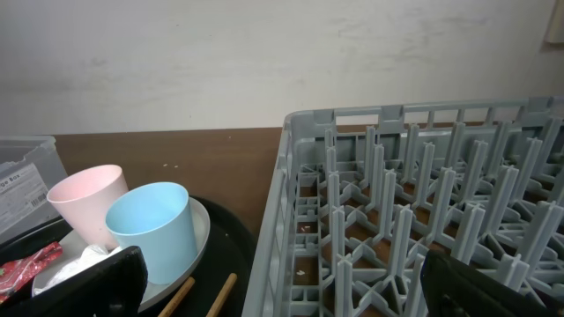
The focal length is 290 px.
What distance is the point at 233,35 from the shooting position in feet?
1.846

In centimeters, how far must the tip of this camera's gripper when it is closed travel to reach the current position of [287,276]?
17.8

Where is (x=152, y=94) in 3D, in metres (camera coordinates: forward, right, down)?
(0.652, -0.290, -0.145)

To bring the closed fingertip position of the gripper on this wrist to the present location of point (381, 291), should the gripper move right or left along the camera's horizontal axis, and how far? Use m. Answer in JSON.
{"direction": "right", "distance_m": 0.090}

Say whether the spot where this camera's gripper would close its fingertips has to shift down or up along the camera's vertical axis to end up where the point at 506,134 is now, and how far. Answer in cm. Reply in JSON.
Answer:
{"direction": "up", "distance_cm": 6.4}

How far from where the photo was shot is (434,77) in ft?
1.778

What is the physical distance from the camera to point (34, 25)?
618 millimetres

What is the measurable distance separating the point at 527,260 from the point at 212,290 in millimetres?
283

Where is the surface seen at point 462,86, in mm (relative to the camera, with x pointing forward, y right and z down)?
(541, 349, -136)

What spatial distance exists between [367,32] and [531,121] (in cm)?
29.1

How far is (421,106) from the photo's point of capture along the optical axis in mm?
395

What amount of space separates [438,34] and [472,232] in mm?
414

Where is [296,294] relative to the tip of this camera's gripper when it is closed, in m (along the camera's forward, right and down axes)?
(0.162, 0.016, 0.088)

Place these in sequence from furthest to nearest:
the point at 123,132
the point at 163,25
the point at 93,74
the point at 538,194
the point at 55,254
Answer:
the point at 123,132 > the point at 93,74 > the point at 163,25 > the point at 538,194 > the point at 55,254

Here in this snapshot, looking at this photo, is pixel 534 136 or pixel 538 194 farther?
pixel 534 136

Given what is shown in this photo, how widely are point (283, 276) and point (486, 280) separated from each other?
7.08 inches

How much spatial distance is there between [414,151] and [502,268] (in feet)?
0.751

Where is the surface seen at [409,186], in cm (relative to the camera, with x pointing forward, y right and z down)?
(39.1, 17.8, 3.9)

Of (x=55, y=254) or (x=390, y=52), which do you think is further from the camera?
(x=390, y=52)

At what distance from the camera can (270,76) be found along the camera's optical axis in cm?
59.0

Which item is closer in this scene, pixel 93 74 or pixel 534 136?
pixel 534 136

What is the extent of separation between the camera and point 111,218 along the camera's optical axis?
0.882 ft

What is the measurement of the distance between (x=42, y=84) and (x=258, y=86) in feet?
1.759

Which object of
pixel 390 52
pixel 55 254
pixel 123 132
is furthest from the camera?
pixel 123 132

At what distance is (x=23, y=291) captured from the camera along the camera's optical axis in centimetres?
29.5

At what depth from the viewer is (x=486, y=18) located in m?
0.484

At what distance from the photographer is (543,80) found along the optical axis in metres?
0.515
